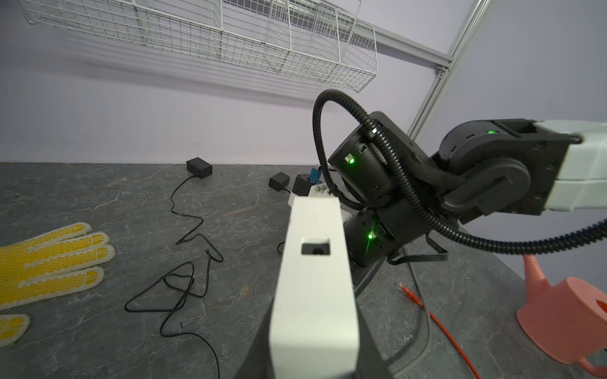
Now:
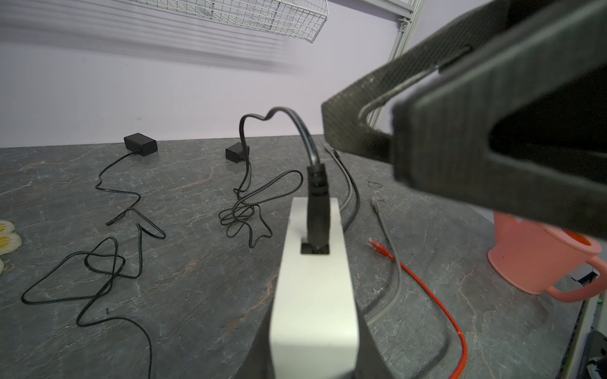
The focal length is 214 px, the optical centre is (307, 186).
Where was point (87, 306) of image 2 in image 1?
[166, 319]
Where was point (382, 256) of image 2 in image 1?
[411, 302]
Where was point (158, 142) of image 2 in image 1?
[213, 166]
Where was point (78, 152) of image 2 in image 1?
[150, 171]
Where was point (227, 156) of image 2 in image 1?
[270, 184]
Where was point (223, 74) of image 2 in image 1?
[273, 110]
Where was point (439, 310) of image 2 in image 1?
[466, 366]
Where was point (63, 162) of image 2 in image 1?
[139, 180]
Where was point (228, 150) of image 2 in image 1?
[272, 179]
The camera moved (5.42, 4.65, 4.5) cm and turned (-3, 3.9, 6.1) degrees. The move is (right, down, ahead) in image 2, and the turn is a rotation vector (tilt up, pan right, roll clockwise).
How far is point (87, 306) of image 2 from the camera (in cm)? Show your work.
Same point in image 1: (166, 319)
Lens distortion: small, but non-square pixels can throw off triangulation
Estimated depth ≈ 23.5 cm
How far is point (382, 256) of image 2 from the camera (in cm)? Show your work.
Same point in image 1: (411, 302)
Lens distortion: small, but non-square pixels can throw off triangulation
Estimated depth ≈ 39.0 cm
